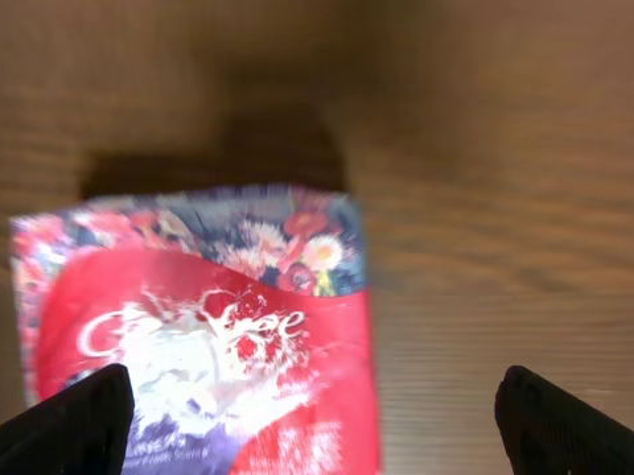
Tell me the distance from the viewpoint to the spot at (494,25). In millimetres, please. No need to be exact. 215
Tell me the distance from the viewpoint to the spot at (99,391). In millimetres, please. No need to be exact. 82
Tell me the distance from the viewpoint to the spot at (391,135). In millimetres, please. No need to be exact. 214
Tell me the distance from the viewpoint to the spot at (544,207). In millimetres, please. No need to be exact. 220
